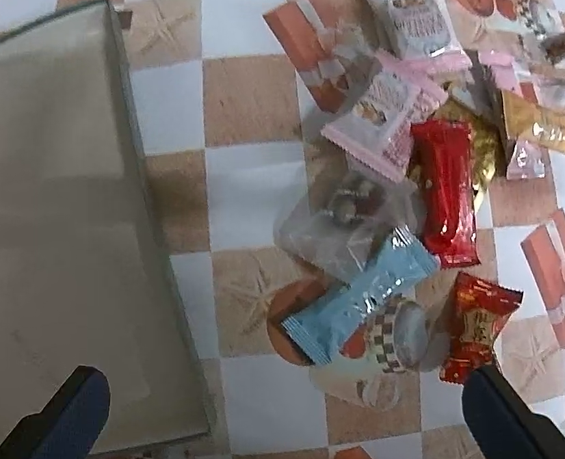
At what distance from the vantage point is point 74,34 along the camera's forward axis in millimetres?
288

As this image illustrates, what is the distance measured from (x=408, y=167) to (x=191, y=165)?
150 millimetres

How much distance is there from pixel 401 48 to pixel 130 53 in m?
0.204

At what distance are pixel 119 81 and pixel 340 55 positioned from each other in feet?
0.541

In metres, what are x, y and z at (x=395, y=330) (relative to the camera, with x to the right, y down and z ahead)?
(0.078, 0.069, 0.279)

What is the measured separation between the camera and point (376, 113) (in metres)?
0.272

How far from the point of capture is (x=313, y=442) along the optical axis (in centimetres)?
27.5

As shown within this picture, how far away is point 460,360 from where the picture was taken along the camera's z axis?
10.30 inches

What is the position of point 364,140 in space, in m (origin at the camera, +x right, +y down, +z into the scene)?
(0.054, -0.059, 0.271)

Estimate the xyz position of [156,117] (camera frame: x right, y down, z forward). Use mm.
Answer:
(-92, -83, 293)

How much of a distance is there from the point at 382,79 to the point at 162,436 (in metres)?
0.294

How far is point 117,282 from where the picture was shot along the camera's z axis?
27.4 cm

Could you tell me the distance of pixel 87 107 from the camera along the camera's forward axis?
28.6cm

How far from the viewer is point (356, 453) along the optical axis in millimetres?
274

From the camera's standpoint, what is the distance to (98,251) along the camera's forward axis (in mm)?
276

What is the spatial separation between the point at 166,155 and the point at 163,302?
0.103 meters

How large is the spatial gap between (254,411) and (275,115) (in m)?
0.208

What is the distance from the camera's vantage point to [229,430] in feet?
0.901
